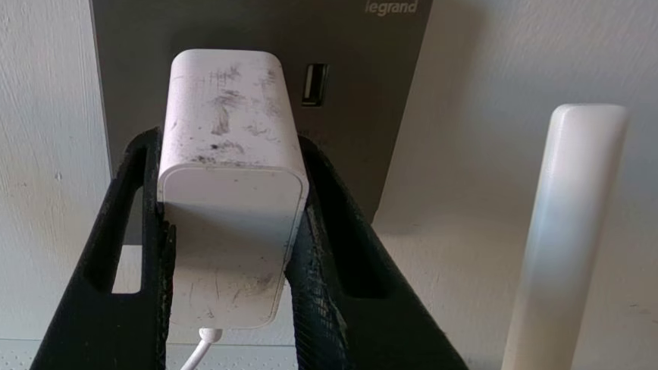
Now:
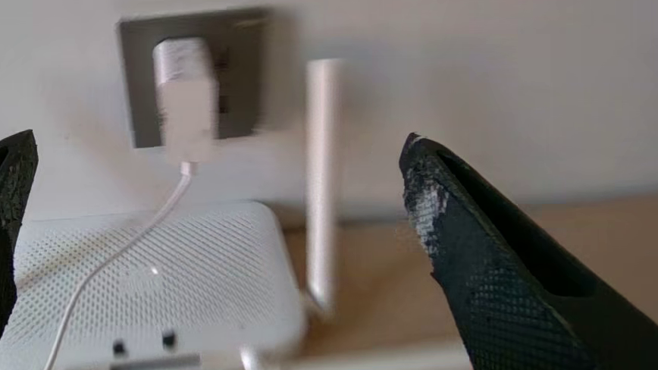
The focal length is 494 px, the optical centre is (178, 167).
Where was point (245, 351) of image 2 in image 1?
out of view
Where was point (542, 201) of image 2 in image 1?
out of view
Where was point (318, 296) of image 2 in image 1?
out of view
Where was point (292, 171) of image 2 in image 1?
hidden
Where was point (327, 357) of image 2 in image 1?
out of view
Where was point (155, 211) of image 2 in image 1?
hidden
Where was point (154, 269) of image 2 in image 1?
out of view
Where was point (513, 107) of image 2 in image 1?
out of view
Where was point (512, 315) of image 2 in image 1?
on the gripper
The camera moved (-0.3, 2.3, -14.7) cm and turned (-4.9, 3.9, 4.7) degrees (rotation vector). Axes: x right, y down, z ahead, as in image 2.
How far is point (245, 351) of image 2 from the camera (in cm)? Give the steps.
In image 1: out of view, so can't triangulate
Estimated depth ≈ 27.0 cm
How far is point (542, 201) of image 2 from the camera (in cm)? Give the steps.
In image 1: out of view, so can't triangulate
Estimated depth ≈ 38.1 cm
